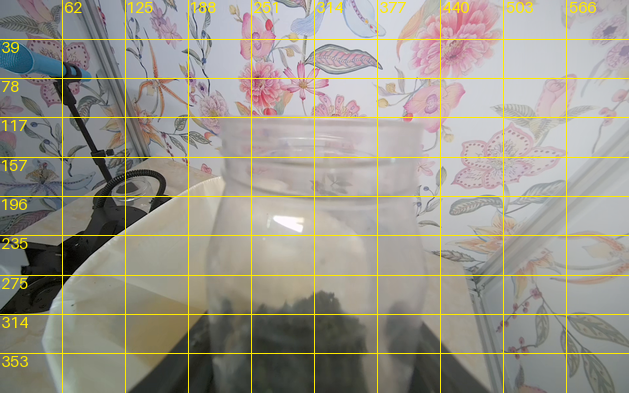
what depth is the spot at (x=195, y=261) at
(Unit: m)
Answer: ~0.320 m
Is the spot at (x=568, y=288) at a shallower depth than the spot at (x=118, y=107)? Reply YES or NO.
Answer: YES
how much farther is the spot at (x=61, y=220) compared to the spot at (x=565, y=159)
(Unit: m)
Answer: ~0.162 m
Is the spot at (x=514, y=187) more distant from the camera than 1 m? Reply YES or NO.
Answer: NO
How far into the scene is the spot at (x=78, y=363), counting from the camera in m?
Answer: ~0.158 m
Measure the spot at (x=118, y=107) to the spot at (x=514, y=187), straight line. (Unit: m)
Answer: ~1.159 m
